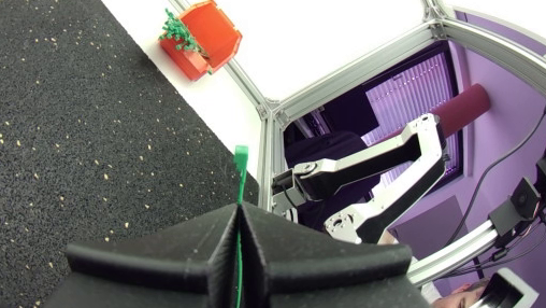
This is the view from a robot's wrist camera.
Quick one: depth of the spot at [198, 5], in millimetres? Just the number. 439
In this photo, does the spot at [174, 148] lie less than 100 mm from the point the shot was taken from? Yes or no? no
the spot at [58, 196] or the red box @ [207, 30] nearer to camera spot at [58, 196]
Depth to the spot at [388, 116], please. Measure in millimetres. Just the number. 2686
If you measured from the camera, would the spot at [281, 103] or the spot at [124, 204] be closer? spot at [124, 204]
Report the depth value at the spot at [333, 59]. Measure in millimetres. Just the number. 770
